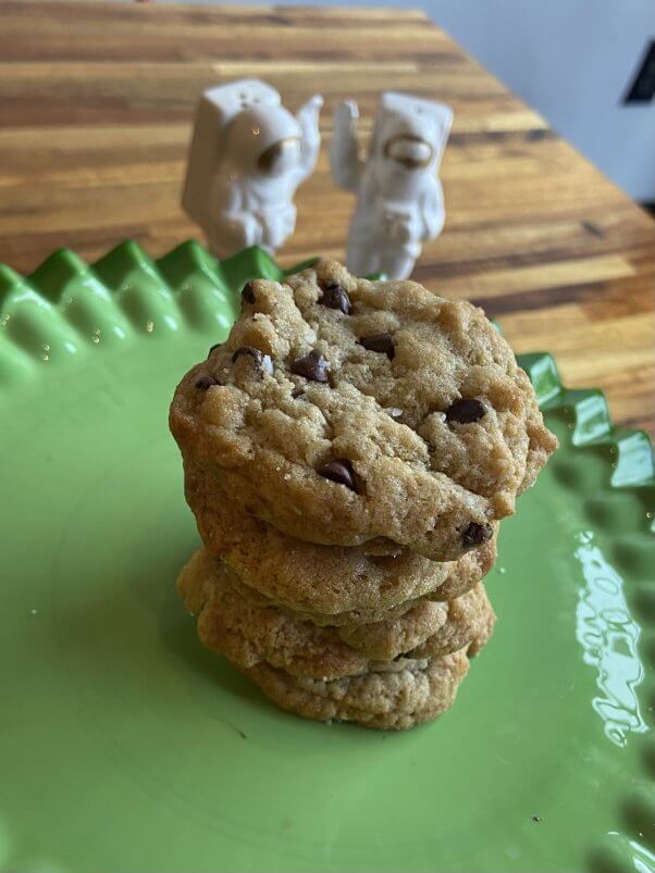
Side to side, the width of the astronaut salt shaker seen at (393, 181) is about 5 cm.
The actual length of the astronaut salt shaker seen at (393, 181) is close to 9 cm.
